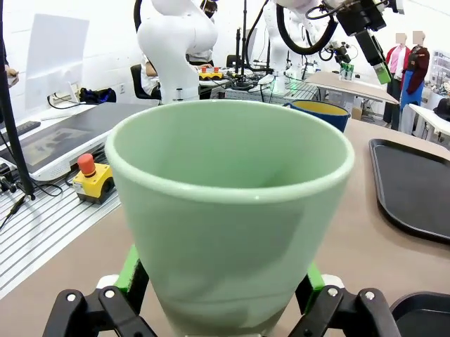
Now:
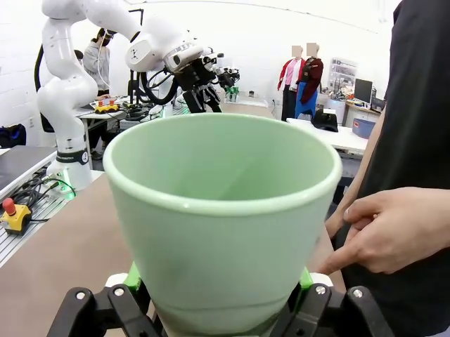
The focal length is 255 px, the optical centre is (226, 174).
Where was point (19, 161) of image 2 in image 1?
[106, 117]
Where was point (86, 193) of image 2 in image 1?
hidden
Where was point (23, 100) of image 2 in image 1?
[114, 65]
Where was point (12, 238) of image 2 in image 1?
[85, 206]
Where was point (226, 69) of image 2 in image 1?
[343, 43]
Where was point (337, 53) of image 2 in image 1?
[440, 45]
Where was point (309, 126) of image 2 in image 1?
[432, 115]
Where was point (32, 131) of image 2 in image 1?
[123, 97]
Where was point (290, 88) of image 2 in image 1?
[395, 77]
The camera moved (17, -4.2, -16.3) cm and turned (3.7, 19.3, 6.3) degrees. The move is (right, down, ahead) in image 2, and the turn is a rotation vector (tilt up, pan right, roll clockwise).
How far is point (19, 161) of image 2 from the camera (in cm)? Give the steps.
Same point in image 1: (106, 117)
Lens distortion: too large to triangulate
Depth ≈ 84.4 cm
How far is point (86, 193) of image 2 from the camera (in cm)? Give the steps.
Same point in image 1: hidden, so can't triangulate
Depth ≈ 57.2 cm
